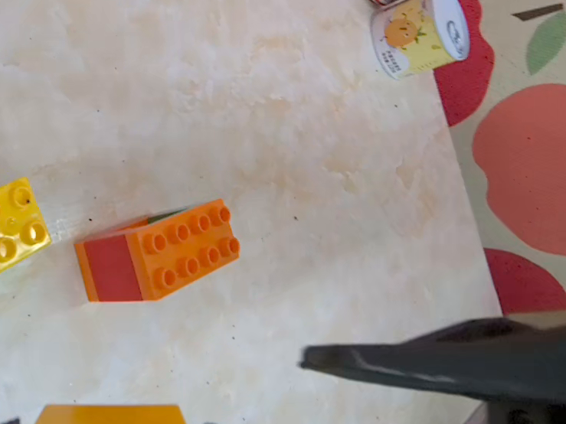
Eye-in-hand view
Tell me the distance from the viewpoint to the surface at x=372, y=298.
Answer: Roughly 0.510 m.
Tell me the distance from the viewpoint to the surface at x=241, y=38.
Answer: Roughly 0.419 m.
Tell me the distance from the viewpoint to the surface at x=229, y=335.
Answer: Roughly 0.359 m.
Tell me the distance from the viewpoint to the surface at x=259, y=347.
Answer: Roughly 0.382 m.
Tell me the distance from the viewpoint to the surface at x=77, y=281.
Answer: Roughly 0.269 m.
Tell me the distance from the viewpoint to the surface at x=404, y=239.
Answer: Roughly 0.573 m.
